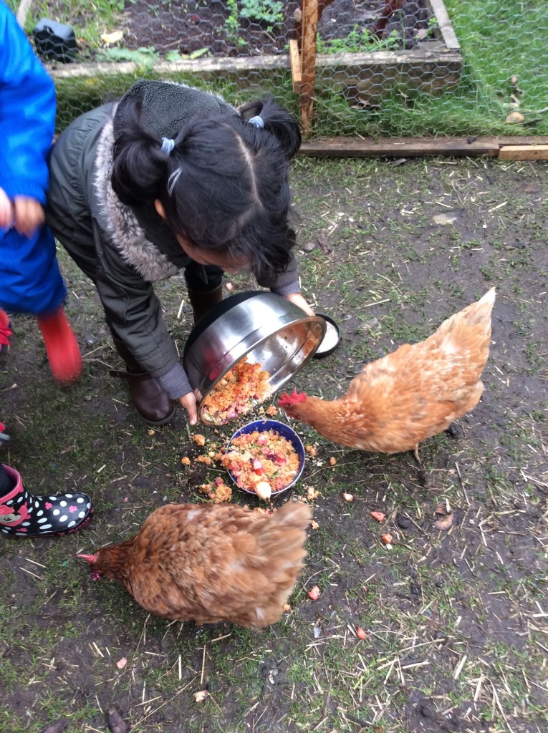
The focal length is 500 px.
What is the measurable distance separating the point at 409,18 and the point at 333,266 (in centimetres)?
222

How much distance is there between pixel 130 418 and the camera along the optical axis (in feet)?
7.51

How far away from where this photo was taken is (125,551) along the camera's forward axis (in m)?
1.71

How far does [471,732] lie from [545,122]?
341 centimetres

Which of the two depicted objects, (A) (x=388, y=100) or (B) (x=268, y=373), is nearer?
(B) (x=268, y=373)

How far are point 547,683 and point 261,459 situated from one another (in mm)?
1265

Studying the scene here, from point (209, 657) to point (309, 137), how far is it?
116 inches

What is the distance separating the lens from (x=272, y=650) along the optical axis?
5.79 ft

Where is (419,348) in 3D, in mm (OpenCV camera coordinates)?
(592, -71, 2027)

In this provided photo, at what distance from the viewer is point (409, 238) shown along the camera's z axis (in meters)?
2.93

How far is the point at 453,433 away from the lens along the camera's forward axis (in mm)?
2244

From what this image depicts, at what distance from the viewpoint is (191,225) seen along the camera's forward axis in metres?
1.26

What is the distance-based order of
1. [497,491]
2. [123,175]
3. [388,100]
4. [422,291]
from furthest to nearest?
[388,100]
[422,291]
[497,491]
[123,175]

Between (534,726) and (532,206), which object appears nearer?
(534,726)

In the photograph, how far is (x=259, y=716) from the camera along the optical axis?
5.44 ft

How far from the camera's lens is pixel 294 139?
1.41 metres

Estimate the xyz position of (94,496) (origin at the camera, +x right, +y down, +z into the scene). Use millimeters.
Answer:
(-751, 545, 2088)

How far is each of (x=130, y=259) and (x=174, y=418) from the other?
0.96 metres

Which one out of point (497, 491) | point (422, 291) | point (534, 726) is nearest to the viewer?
point (534, 726)

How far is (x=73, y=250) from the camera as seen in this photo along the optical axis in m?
1.74

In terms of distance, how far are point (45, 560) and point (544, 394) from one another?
2286 mm

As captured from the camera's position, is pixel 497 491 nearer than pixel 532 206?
Yes

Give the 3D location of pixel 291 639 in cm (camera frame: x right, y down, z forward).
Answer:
(6, 98, 179)
